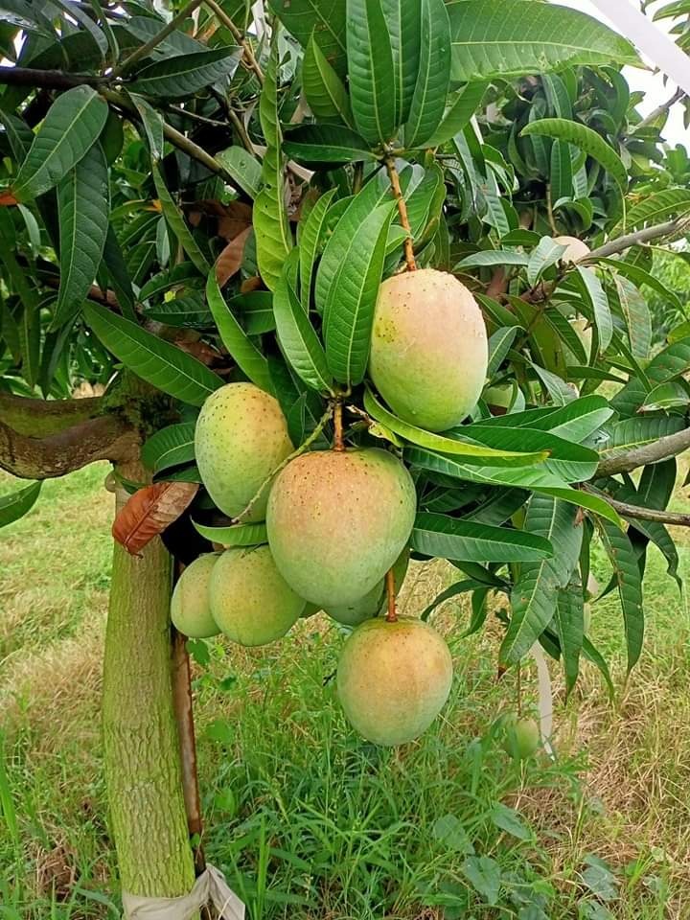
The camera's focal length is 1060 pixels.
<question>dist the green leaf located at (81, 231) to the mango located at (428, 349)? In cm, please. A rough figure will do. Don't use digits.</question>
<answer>Thirty-two centimetres.</answer>
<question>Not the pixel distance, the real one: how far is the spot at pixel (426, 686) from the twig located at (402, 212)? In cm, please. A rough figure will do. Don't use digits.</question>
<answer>Thirty-five centimetres.</answer>
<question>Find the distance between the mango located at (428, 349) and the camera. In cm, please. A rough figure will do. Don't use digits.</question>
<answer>Sixty-nine centimetres.</answer>
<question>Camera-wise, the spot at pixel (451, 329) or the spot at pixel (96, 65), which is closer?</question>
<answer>The spot at pixel (451, 329).</answer>
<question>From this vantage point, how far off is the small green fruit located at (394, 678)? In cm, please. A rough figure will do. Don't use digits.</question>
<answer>Seventy-nine centimetres.</answer>
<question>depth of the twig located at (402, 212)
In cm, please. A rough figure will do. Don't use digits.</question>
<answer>Seventy-two centimetres.</answer>
